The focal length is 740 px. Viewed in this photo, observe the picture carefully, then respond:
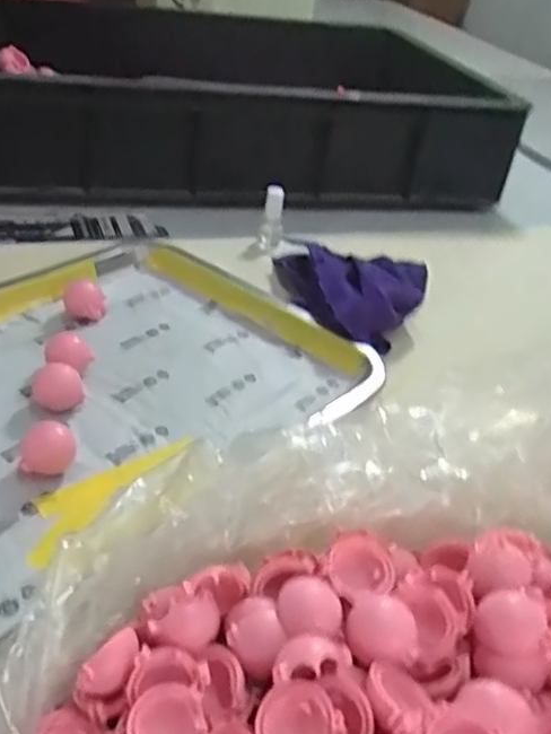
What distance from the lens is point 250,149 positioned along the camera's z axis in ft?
2.365

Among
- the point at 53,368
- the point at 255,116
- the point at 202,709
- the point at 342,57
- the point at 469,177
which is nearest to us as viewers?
the point at 202,709

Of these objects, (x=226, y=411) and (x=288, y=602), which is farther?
(x=226, y=411)

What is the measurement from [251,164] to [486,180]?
0.274m

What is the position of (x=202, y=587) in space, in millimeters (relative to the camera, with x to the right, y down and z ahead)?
(-31, 94, 313)

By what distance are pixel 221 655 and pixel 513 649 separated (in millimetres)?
120

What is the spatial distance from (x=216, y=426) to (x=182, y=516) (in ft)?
0.467

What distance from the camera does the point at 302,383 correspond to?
518 millimetres

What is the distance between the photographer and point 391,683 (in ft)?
0.967

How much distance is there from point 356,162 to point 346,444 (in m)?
0.480

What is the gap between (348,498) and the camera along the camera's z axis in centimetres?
35.0

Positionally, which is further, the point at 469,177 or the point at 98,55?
the point at 98,55

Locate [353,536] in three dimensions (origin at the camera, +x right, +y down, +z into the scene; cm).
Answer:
(3.6, 7.7, 33.8)

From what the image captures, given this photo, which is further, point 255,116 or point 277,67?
point 277,67

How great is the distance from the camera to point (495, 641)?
313 mm

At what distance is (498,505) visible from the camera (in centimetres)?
38.4

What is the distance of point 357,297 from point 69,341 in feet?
0.699

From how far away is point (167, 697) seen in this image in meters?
0.287

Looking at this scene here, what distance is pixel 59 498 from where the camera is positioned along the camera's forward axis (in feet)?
1.298

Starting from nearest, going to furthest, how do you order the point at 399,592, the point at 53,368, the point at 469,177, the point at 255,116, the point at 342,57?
the point at 399,592 → the point at 53,368 → the point at 255,116 → the point at 469,177 → the point at 342,57

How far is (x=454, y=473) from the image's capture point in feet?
1.223

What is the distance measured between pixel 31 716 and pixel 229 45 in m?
0.913

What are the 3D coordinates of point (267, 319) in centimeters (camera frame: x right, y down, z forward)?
(-0.7, -3.8, 57.9)
